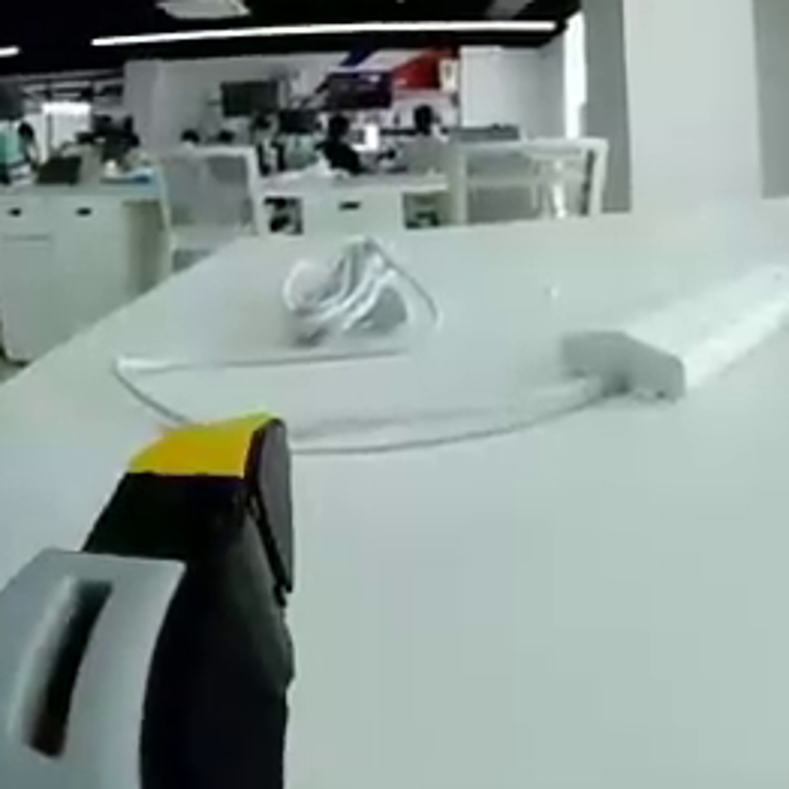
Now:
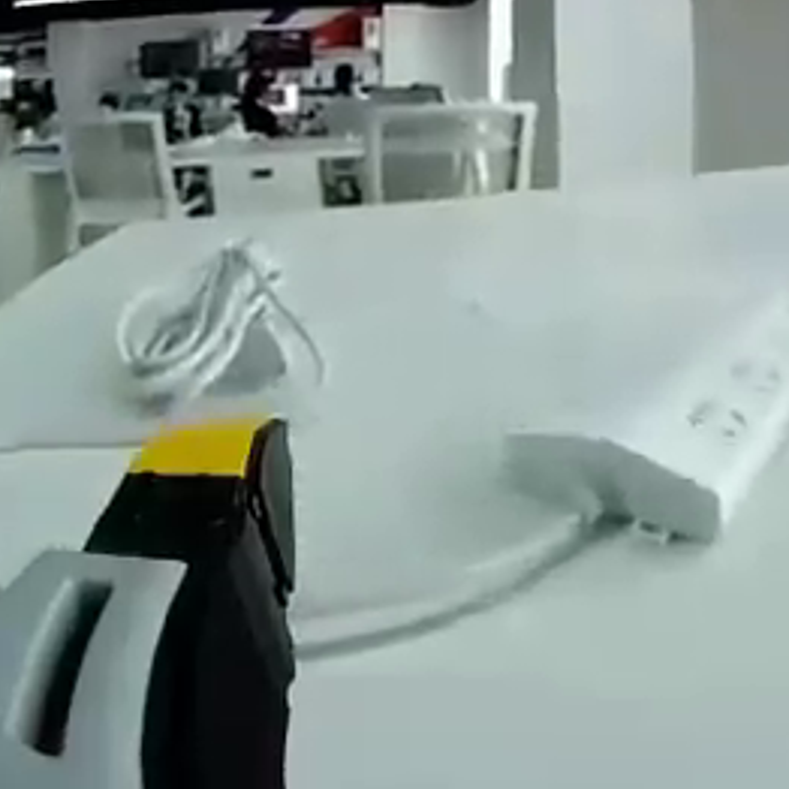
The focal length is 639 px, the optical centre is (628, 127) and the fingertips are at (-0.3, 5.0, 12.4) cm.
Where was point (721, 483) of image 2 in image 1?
[689, 353]
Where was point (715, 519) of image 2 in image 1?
[684, 378]
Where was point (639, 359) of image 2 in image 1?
[656, 297]
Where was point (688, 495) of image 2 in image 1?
[667, 365]
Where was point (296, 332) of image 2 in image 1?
[418, 293]
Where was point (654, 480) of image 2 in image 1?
[648, 358]
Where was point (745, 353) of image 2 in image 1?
[730, 296]
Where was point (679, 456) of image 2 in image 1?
[662, 337]
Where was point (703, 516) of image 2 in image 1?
[675, 378]
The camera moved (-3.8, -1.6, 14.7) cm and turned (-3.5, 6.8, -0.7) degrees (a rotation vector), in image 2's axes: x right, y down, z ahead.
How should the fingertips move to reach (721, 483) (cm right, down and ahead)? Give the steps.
Match in image 1: (689, 353)
Lens distortion: too large to triangulate
Depth: about 18.9 cm
Right of the camera: about 3.1 cm
Down from the camera: about 11.9 cm
From the fingertips = (right, down, depth) - fingertips = (3.1, 11.9, 18.9) - (-0.3, 5.0, 12.4) = (3.4, 6.9, 6.5) cm
Between the fingers? no
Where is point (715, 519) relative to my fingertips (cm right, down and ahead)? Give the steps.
Match in image 1: (684, 378)
Lens distortion: too large to triangulate
Depth: about 18.4 cm
Right of the camera: about 2.9 cm
Down from the camera: about 13.1 cm
From the fingertips = (right, down, depth) - fingertips = (2.9, 13.1, 18.4) - (-0.3, 5.0, 12.4) = (3.2, 8.1, 6.0) cm
Between the fingers? no
